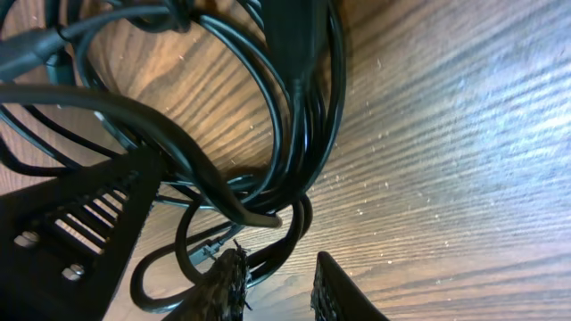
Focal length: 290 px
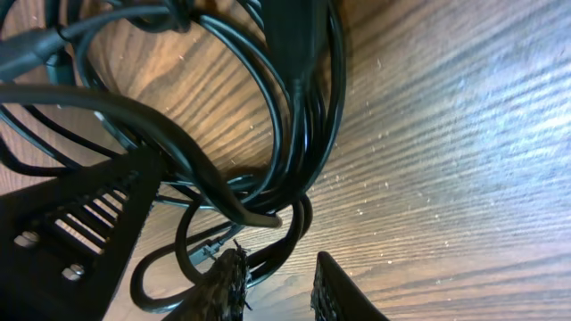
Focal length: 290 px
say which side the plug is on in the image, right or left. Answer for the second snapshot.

Left.

